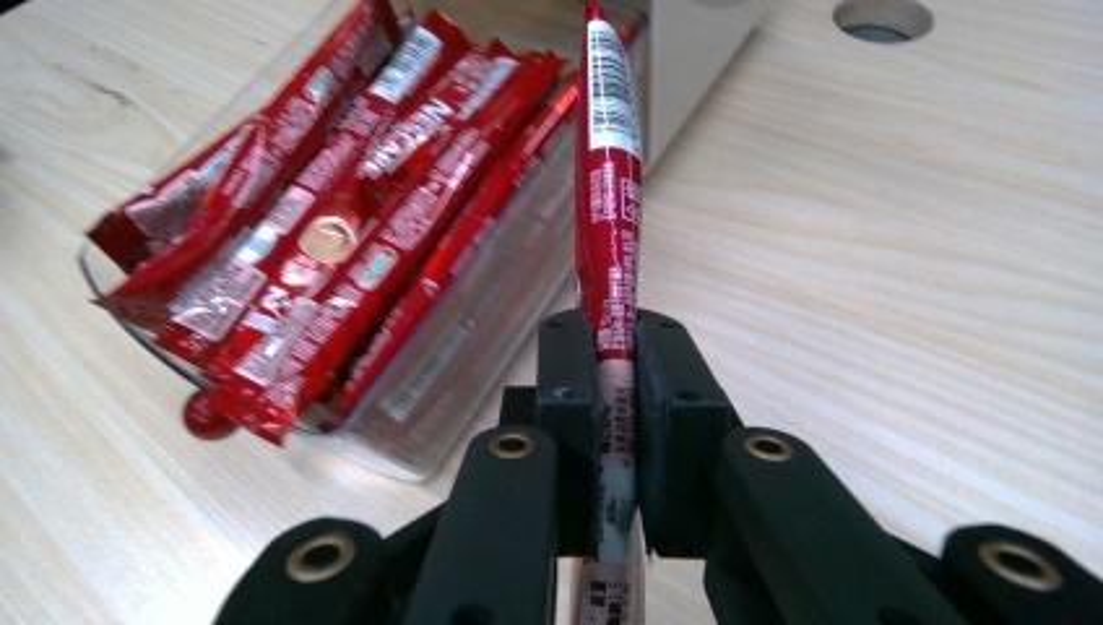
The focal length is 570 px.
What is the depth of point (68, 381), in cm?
22.6
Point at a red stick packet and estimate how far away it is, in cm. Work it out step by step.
Location: (290, 126)
Edge pixels: (240, 150), (281, 185)
Size in pixels = sqrt((281 - 240)^2 + (185 - 150)^2) = 54 px
Real size: about 1.8 cm
Distance = focal length * real size / size in pixels = 570 * 1.8 / 54 = 19.0 cm
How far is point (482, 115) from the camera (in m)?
0.18
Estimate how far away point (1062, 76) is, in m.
0.26
